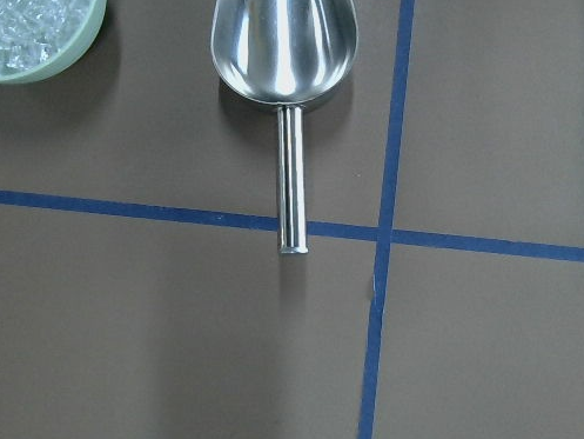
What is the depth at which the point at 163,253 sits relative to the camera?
0.396 metres

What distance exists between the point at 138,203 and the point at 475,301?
0.824 ft

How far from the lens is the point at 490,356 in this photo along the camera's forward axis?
375 mm

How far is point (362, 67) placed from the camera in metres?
0.391

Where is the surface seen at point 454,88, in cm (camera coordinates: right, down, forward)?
(11.7, -9.4, 38.6)

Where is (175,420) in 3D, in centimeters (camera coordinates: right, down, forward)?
(-8.2, 14.2, 38.9)

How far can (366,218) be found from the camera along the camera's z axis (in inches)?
15.20

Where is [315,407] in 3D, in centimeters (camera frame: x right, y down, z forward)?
(1.7, 13.2, 38.3)

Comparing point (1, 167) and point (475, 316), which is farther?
point (1, 167)

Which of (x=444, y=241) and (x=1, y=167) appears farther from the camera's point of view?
(x=1, y=167)

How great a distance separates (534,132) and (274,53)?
0.192 m

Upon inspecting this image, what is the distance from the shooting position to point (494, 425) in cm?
37.3

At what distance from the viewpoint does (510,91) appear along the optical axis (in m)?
0.383

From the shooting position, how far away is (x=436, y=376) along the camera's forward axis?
1.239 ft

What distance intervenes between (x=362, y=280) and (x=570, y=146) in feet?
0.578

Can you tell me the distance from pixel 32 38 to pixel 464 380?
0.377 m

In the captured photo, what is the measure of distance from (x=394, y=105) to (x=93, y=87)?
22.0 cm

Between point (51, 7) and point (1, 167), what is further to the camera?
point (1, 167)

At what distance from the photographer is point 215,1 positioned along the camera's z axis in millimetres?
401

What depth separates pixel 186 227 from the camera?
39.5 centimetres

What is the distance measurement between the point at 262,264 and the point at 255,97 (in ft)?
0.384
